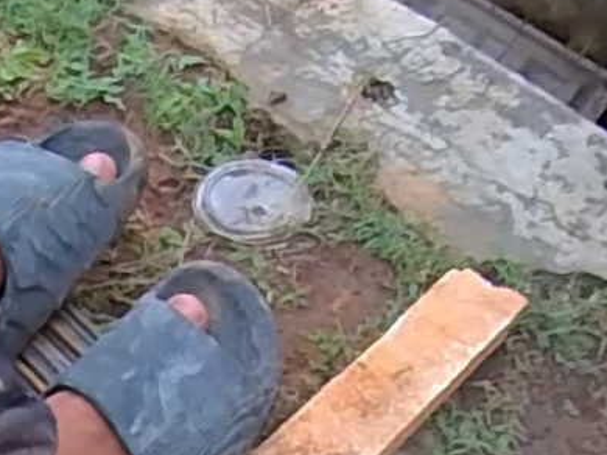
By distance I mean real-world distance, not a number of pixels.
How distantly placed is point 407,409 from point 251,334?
0.114 meters

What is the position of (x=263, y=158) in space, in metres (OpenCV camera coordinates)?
(-0.033, -0.057, 0.773)

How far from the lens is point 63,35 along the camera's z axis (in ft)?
2.672

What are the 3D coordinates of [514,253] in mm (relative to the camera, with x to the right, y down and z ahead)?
(157, 19, 716)

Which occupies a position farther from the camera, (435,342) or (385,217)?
(385,217)

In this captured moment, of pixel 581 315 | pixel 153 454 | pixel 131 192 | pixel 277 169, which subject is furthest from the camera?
pixel 277 169

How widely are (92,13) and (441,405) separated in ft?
1.535

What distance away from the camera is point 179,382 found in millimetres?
516

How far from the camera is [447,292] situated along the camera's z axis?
2.185 ft

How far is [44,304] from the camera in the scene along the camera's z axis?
1.914 ft

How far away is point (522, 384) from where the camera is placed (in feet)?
2.165

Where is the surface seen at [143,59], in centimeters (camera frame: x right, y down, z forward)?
(-14.1, -14.8, 82.6)

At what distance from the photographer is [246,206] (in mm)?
743

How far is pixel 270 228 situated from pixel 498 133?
21.1cm

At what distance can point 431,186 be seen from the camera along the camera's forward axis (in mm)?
754

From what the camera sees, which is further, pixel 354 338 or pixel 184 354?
pixel 354 338

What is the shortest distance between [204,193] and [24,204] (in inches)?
7.53

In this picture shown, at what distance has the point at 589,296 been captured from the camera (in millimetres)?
701

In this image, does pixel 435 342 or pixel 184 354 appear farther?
pixel 435 342

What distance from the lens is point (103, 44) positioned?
82.4 centimetres

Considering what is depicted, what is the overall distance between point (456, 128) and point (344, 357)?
0.783 feet

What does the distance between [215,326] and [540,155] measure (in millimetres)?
340

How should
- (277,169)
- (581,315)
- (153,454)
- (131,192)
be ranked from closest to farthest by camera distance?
1. (153,454)
2. (131,192)
3. (581,315)
4. (277,169)
